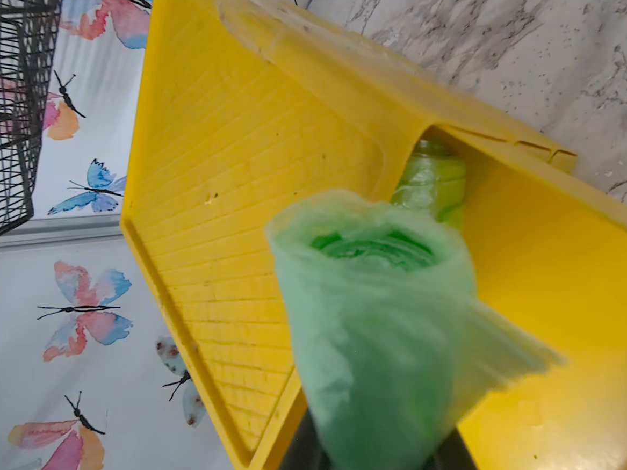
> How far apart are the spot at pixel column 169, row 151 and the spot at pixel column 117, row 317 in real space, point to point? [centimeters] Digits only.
52.9
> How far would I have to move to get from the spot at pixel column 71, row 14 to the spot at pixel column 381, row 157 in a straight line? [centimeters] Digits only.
41.7
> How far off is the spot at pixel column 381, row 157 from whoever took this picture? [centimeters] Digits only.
10.6
